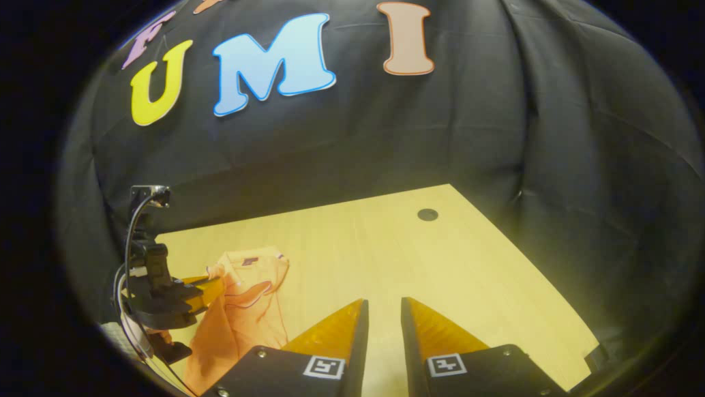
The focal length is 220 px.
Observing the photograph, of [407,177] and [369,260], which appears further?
[407,177]

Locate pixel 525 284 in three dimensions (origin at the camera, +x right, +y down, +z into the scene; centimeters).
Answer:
(29.6, 17.0, 26.5)

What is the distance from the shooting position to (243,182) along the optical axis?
599 millimetres

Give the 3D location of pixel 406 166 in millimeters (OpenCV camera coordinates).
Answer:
(157, -107, 623)

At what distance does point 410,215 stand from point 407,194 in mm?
122

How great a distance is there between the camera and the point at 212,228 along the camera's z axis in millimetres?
633

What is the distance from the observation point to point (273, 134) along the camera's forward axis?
547 mm

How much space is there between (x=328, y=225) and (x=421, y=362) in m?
0.50

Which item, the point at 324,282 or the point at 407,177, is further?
the point at 407,177

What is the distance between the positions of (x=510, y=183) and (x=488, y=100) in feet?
1.07

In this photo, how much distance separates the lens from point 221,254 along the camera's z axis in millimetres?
498

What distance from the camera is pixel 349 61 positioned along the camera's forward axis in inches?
18.41

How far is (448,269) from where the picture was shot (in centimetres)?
35.3

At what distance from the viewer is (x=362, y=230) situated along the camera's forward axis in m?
0.52

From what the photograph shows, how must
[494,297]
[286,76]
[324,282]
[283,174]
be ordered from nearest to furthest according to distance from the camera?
[494,297], [324,282], [286,76], [283,174]

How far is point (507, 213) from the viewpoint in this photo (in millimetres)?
624

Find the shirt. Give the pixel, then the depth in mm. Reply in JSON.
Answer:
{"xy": [246, 310], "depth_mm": 319}

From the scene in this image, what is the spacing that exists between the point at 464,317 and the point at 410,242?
0.22m
